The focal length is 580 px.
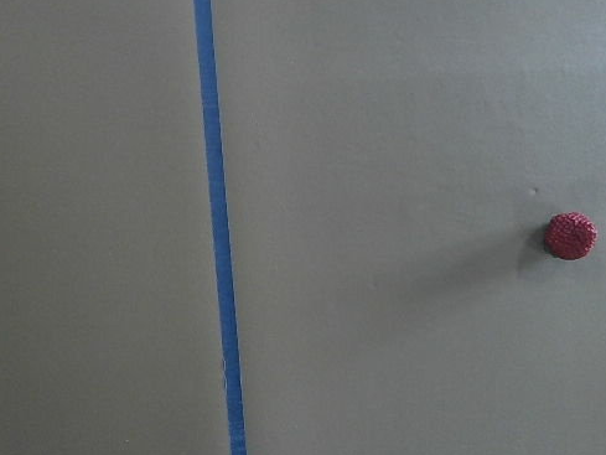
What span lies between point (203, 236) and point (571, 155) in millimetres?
243

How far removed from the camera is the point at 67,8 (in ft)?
1.080

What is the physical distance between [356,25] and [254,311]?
0.186 metres

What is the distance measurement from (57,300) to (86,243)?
1.47 inches

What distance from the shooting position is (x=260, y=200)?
1.151ft

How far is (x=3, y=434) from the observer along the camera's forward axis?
340mm

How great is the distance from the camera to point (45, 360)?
0.340m

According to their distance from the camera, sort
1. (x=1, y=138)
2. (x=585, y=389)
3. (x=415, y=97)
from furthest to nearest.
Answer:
(x=585, y=389)
(x=415, y=97)
(x=1, y=138)

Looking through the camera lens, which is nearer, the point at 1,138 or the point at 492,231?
the point at 1,138

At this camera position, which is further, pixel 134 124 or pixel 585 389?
pixel 585 389

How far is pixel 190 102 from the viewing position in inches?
13.45

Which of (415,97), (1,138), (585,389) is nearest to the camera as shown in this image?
(1,138)

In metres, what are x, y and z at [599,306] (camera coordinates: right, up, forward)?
(0.199, -0.053, 0.385)

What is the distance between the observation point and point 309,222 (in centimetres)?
35.6

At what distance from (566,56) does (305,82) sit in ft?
0.565

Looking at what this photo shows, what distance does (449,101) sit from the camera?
363mm

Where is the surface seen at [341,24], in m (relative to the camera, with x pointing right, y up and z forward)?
(0.023, 0.124, 0.350)

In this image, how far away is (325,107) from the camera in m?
0.352

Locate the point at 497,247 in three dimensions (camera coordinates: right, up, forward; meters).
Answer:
(0.126, -0.013, 0.373)

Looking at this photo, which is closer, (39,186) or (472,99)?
(39,186)

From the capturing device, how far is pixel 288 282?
0.356 m

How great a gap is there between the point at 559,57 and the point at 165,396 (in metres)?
0.328

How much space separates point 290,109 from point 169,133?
0.242ft
